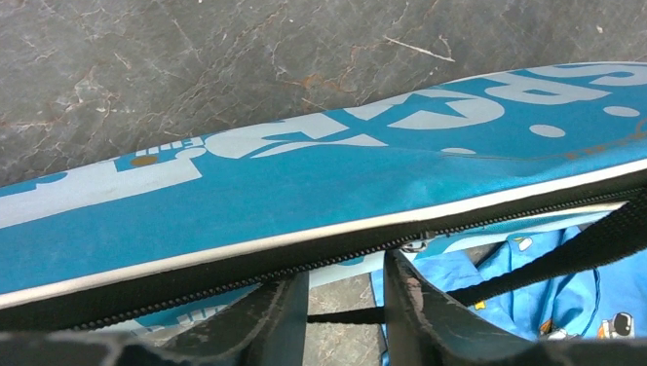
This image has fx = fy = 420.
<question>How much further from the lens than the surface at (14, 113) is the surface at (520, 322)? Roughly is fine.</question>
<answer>About 10 centimetres further away.</answer>
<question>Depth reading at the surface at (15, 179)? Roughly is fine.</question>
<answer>Its depth is about 25 centimetres.</answer>
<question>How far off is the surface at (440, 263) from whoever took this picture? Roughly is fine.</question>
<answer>33 centimetres, roughly.</answer>
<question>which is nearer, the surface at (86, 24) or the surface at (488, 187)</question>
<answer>The surface at (488, 187) is nearer.</answer>
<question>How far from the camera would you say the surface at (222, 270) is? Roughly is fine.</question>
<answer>The camera is 12 centimetres from the surface at (222, 270).</answer>
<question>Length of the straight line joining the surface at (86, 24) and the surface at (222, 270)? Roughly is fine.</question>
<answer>Around 22 centimetres, point to point.</answer>
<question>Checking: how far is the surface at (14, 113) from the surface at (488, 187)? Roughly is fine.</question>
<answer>They're about 26 centimetres apart.</answer>
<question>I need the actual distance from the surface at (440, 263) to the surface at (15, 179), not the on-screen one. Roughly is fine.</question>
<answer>Around 29 centimetres, point to point.</answer>
